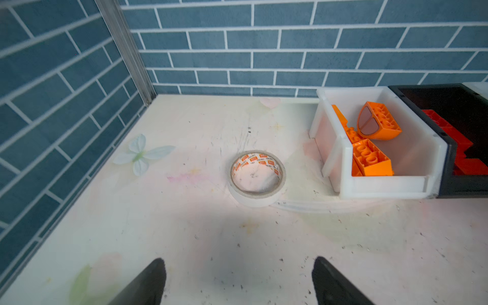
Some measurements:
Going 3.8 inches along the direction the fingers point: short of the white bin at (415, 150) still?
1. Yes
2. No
1. Yes
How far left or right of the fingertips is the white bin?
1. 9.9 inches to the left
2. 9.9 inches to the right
2. 9.9 inches to the right
